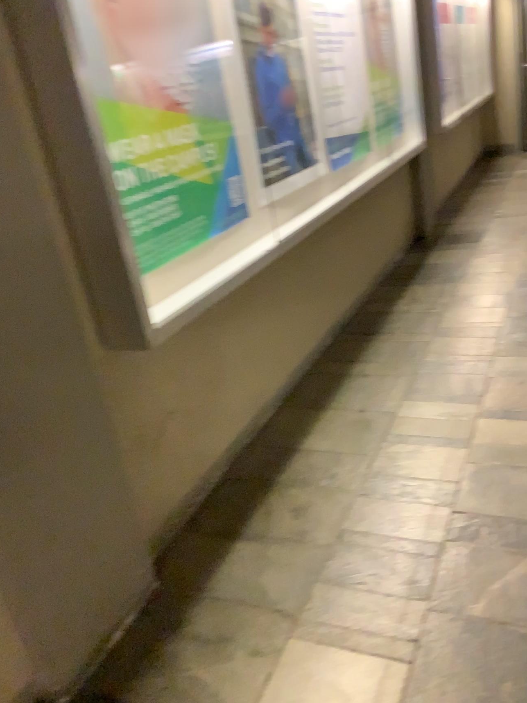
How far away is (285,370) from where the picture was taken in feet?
10.2

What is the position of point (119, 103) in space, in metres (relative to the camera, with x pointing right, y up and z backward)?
(-0.42, 0.72, -1.90)

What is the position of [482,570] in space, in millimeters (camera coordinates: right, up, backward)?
(626, -628, -1865)

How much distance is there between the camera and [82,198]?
1778 mm

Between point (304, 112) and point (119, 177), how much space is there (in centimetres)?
159

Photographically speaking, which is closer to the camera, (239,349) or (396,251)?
(239,349)

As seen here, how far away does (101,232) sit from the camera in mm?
1795

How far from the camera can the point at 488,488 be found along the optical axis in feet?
7.25

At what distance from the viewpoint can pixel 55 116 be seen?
1.69m

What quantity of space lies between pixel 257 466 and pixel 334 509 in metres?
0.43

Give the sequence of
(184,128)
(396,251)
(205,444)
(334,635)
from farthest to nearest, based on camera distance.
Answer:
(396,251) → (205,444) → (184,128) → (334,635)

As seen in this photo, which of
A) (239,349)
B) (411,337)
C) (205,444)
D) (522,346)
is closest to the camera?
(205,444)

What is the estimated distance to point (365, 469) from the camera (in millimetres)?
2450

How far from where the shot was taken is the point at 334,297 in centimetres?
370

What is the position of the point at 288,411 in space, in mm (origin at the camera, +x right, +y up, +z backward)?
(115, -270, -2959)

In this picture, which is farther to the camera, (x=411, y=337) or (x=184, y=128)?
(x=411, y=337)

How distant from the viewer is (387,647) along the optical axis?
5.51 feet

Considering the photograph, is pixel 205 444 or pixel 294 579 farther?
pixel 205 444

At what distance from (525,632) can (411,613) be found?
0.29 metres

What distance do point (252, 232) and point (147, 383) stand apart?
0.87 metres

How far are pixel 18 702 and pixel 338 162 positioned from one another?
2.94 metres

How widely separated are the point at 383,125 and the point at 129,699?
3.77 m

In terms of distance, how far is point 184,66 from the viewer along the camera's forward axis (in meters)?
2.20
